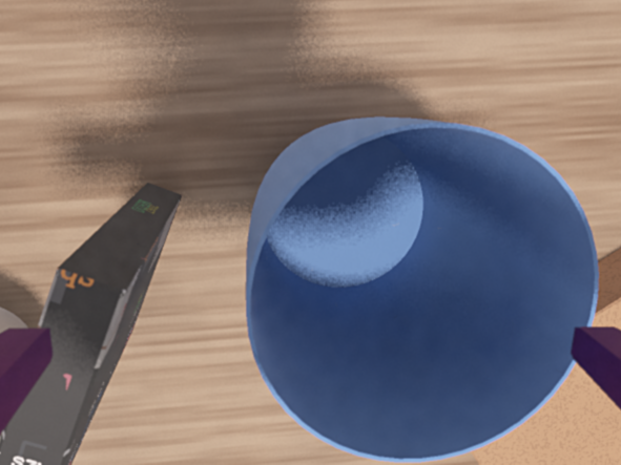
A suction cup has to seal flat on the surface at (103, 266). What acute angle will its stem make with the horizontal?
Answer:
0°
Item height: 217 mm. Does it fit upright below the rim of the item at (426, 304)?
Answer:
Nope
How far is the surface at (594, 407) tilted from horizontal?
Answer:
0°
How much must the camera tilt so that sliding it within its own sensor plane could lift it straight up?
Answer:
74°
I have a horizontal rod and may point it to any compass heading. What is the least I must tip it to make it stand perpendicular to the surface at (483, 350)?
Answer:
1°
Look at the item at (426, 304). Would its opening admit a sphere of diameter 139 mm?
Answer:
Nope
